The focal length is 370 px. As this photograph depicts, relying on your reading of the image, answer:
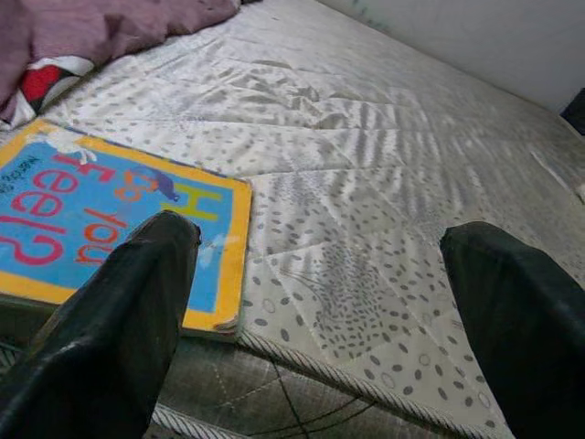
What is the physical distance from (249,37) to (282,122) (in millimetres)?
321

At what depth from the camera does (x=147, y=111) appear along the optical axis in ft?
1.31

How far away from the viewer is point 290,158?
1.419 feet

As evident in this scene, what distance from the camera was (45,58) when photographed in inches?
14.15

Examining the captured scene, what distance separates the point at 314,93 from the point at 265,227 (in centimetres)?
36.7

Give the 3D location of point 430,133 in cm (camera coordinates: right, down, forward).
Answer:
(25.6, -15.3, 69.0)

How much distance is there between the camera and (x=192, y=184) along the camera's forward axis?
330mm

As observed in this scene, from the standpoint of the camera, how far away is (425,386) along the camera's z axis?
0.875 ft

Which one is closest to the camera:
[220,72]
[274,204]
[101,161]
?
[101,161]

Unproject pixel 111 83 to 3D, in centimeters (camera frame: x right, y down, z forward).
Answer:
(-19.9, -14.7, 41.4)

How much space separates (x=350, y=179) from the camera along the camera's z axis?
0.45 metres

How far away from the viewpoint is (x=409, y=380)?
0.27 metres

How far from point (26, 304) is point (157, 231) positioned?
183 millimetres

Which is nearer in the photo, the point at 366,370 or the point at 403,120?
the point at 366,370

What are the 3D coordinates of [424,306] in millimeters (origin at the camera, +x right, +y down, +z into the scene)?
(116, 79, 327)

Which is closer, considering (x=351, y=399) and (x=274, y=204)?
(x=351, y=399)

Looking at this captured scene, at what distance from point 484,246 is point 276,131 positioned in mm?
410

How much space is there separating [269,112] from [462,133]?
480mm

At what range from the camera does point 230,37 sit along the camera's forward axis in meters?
0.68

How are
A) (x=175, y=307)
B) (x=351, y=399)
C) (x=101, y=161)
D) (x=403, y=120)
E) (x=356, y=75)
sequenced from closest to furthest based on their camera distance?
(x=175, y=307) < (x=351, y=399) < (x=101, y=161) < (x=403, y=120) < (x=356, y=75)

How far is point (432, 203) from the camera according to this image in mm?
482
